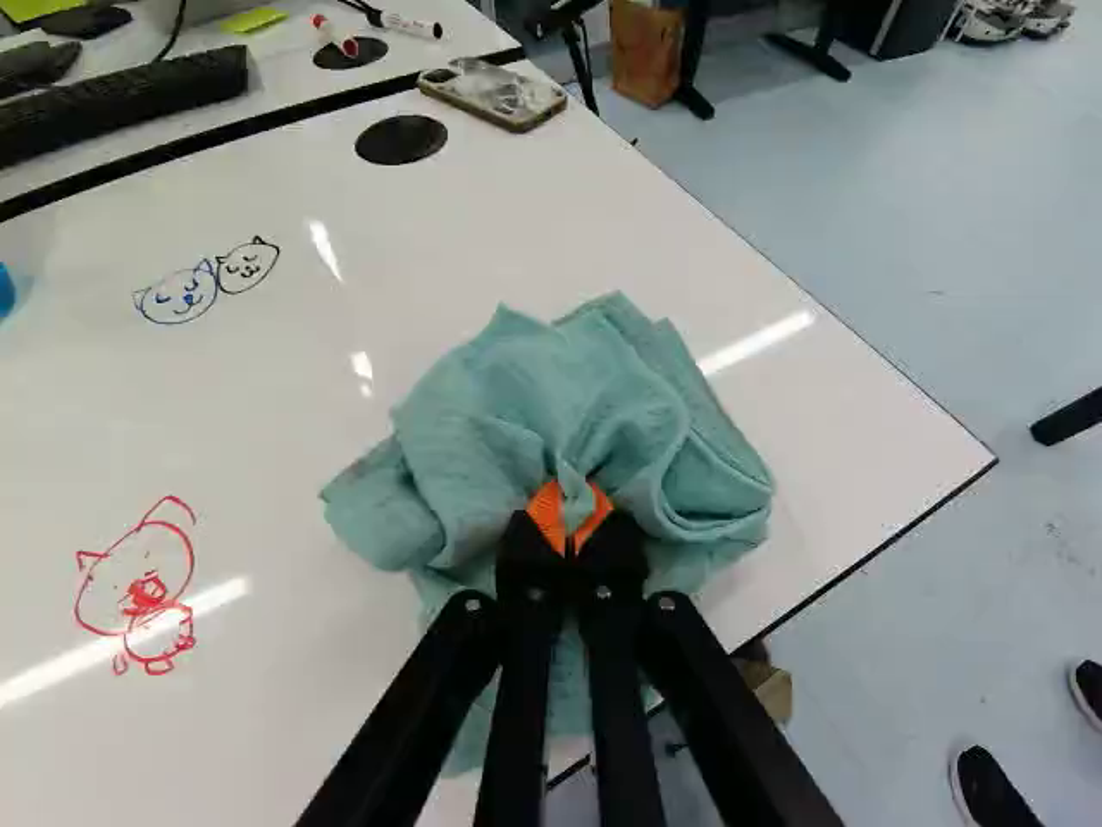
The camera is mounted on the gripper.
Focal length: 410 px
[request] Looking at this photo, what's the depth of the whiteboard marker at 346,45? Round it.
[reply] Close to 47 cm.
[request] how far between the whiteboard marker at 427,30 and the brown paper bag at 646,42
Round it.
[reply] roughly 186 cm
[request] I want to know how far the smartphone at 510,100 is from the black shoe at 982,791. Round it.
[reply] That's roughly 131 cm.
